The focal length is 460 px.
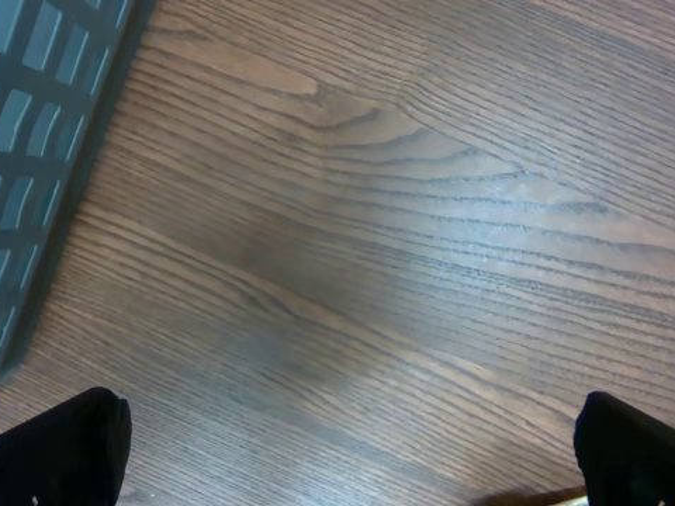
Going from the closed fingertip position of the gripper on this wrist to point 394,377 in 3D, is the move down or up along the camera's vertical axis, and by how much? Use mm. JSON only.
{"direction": "down", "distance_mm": 43}

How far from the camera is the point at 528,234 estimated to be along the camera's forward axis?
0.272m

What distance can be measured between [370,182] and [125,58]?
0.161 meters

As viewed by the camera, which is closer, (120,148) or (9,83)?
(9,83)

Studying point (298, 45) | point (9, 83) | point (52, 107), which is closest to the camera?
point (9, 83)

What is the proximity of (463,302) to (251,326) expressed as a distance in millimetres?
132

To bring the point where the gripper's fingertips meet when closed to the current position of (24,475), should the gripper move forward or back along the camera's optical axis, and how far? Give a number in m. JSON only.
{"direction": "back", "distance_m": 0.023}

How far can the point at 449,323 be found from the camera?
0.914ft

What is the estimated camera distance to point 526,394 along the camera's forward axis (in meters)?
0.279

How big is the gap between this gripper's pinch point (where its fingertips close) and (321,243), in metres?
0.189

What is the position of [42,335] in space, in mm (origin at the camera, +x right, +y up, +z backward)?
(-190, -53, -294)

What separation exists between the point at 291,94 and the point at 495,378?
0.213 metres

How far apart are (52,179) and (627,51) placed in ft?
1.067

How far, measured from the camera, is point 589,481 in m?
0.085

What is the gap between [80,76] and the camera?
21.9 centimetres

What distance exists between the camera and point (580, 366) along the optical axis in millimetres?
276

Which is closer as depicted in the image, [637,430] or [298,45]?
[637,430]

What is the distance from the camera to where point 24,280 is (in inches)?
9.61

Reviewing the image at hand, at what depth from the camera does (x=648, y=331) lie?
0.894ft

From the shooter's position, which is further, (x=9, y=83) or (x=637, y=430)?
(x=9, y=83)

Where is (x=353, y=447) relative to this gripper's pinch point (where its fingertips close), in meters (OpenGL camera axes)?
(0.010, -0.089, -0.192)

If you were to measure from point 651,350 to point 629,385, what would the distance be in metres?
0.025

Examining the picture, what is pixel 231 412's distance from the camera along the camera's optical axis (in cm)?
29.0

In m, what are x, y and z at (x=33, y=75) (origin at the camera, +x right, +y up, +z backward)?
(-0.124, 0.073, -0.186)

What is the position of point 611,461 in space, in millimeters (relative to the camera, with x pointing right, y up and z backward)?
(48, -37, -79)

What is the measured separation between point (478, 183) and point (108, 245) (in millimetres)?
231

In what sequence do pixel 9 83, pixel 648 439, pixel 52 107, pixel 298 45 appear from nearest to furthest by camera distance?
1. pixel 648 439
2. pixel 9 83
3. pixel 52 107
4. pixel 298 45
